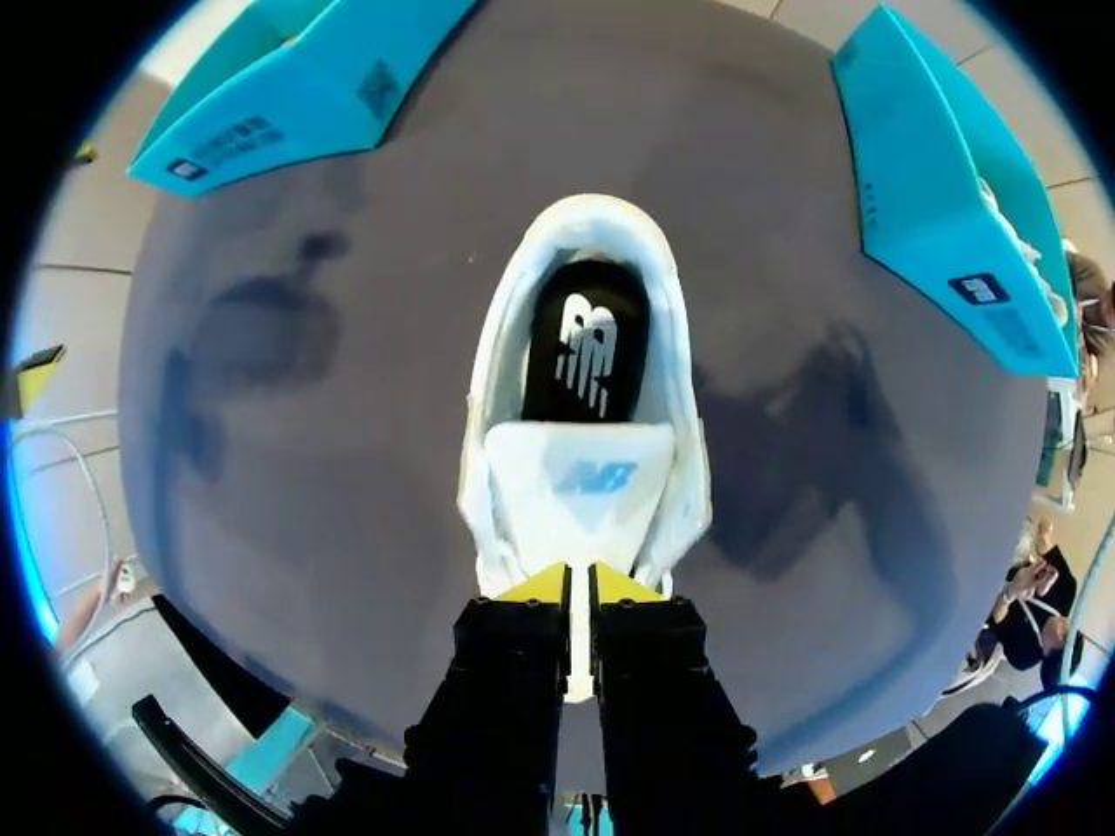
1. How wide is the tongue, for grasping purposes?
0.055 m
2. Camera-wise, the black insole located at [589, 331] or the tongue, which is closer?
The tongue
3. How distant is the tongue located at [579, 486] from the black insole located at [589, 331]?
0.088 m
